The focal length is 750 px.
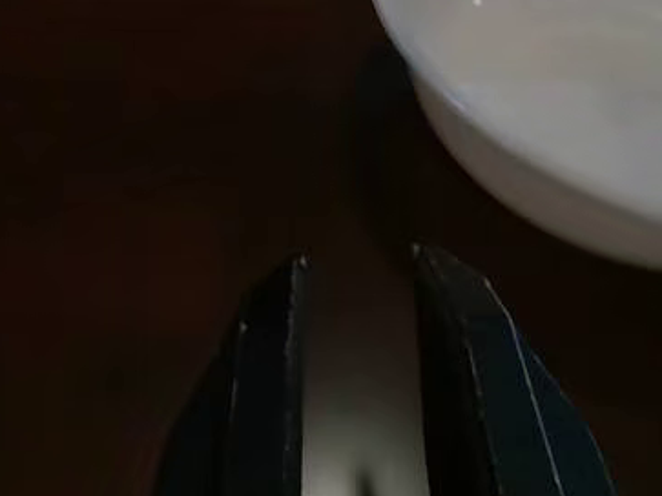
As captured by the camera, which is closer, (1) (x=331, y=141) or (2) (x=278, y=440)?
(2) (x=278, y=440)

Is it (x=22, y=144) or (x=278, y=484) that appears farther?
(x=22, y=144)

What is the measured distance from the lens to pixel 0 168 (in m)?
0.204

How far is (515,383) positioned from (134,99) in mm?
174

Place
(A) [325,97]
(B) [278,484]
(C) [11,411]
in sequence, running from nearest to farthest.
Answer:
(B) [278,484]
(C) [11,411]
(A) [325,97]

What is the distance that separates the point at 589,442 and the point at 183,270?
133 millimetres

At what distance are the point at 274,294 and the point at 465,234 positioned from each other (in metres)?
0.111

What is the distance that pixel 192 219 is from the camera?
19.7 centimetres

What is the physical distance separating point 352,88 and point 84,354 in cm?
10.9

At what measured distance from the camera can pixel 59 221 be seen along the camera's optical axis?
0.640 feet

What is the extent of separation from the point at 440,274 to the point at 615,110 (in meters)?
0.150

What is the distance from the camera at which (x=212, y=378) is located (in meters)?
0.080

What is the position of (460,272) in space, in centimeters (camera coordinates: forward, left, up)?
(9.5, -1.6, -0.3)

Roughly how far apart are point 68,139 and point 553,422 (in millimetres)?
176

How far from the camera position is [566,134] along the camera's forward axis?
21.3 cm

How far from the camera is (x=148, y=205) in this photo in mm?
199

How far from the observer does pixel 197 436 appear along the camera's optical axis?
74 millimetres

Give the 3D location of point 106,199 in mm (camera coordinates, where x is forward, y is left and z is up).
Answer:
(199, 61, 13)

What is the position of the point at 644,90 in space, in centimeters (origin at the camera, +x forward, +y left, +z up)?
(22.3, -9.4, 4.7)

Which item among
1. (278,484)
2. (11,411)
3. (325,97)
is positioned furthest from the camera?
(325,97)

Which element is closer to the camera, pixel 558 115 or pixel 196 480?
pixel 196 480

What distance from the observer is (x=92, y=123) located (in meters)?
0.215

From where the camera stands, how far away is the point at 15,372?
0.564 feet
